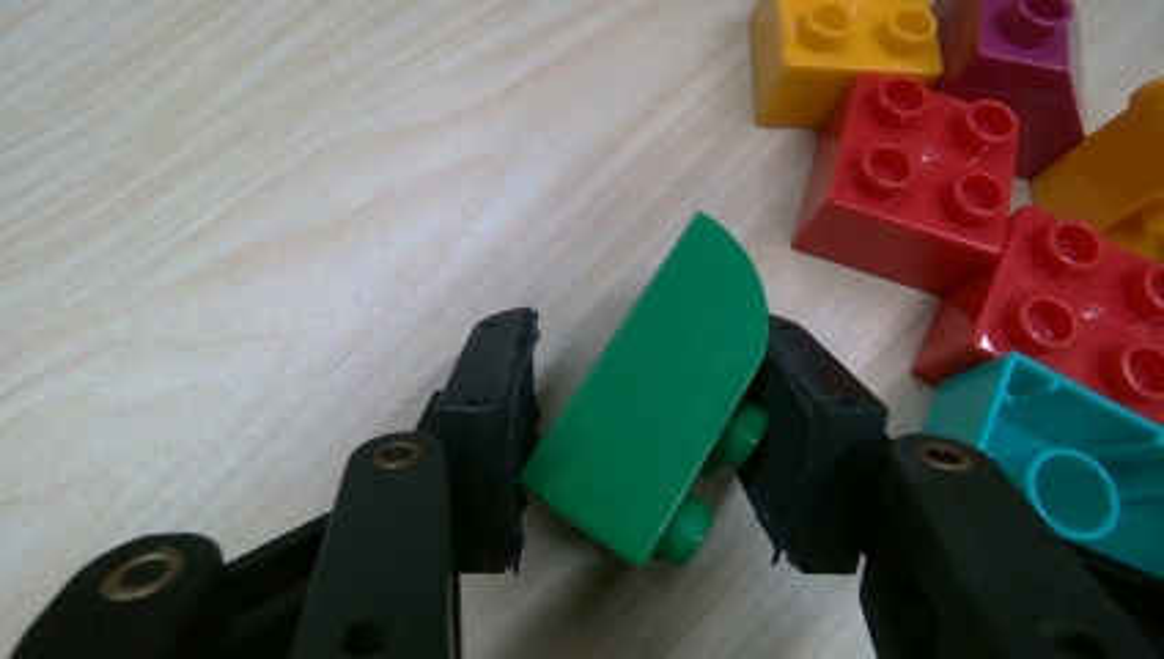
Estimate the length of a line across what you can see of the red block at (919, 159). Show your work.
Physical span ≈ 3.5 cm
Edges: (888, 278), (937, 95)
Span in the image = √((937 − 888)² + (278 − 95)²) = 189 px
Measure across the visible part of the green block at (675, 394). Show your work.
Physical span ≈ 2.5 cm
Edges: (608, 349), (751, 446)
Span in the image = √((751 − 608)² + (446 − 349)²) = 173 px
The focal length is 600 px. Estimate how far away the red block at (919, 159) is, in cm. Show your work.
Distance from the camera = focal length × physical span ÷ span in the image = 600 × 3.5 ÷ 189 = 11.1 cm
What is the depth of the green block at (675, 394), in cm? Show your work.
Distance from the camera = focal length × physical span ÷ span in the image = 600 × 2.5 ÷ 173 = 8.7 cm
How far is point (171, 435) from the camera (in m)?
0.110
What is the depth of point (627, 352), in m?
0.083
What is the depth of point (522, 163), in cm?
13.0
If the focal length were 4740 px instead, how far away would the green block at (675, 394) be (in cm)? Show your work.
Distance from the camera = focal length × physical span ÷ span in the image = 4740 × 2.5 ÷ 173 = 68.5 cm
